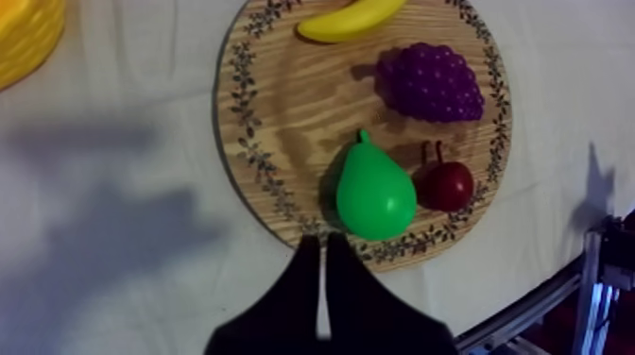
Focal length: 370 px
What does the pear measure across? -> Approximately 0.076 m
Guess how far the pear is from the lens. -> Approximately 0.303 m
